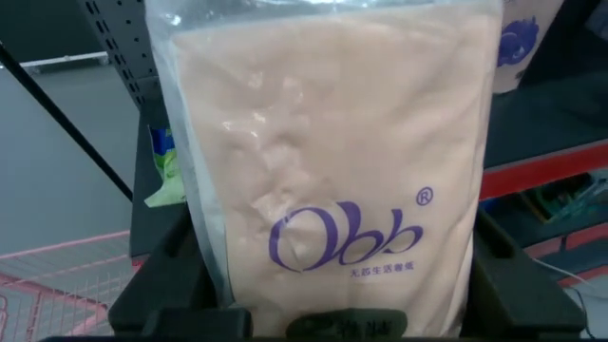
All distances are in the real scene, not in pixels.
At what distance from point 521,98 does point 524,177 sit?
15.4 centimetres

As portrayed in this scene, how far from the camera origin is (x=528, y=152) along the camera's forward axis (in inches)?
16.29

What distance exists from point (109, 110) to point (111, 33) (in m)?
1.70

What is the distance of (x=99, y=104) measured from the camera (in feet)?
6.27

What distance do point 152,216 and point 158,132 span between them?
0.11 metres

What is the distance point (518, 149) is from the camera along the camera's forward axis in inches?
16.44

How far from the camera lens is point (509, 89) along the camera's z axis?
1.607 feet

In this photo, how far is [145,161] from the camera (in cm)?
42.3

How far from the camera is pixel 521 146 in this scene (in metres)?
0.42

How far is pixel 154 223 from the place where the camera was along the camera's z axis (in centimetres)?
36.2

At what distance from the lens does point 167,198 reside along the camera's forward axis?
1.120ft

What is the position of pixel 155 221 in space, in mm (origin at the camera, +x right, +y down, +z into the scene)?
(-173, 52, 364)

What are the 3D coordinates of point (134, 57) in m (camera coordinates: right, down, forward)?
(-0.254, -0.181, 0.467)

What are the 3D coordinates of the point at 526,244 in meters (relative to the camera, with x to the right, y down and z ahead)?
(0.567, 0.171, 0.786)

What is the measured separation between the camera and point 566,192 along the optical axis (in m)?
0.74
